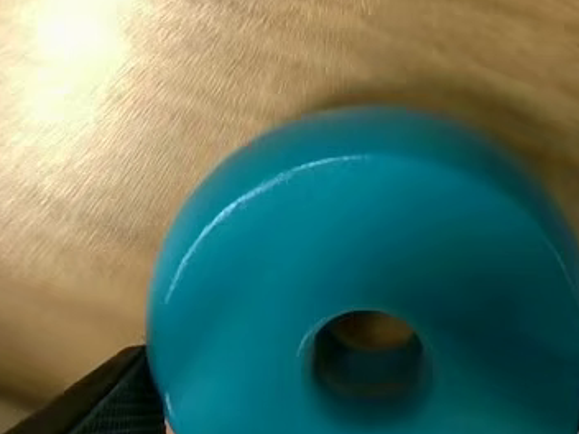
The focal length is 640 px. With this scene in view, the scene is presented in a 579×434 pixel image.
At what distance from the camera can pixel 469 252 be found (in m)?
0.078

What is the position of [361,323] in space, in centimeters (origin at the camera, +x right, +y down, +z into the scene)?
(1.2, 1.7, 10.4)

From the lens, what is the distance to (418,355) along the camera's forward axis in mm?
96

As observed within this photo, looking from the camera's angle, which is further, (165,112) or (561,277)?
(165,112)

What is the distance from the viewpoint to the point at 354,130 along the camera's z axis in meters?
0.081

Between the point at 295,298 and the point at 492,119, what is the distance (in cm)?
4.2

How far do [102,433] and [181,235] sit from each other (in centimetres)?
2.5

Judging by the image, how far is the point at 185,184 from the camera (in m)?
0.109

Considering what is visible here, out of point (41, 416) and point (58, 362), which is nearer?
point (41, 416)

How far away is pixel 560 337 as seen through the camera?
80 millimetres

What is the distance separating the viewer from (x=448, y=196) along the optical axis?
0.077 metres

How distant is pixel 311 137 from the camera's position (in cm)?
8.2

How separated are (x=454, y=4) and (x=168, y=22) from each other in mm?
43

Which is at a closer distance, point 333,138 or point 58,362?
point 333,138

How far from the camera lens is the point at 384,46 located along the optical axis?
0.094m

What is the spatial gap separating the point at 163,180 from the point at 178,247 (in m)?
0.026

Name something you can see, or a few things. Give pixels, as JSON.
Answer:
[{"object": "light blue ring", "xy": [255, 395]}]

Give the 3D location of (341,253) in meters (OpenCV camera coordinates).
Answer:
(0.007, 0.005, 0.080)
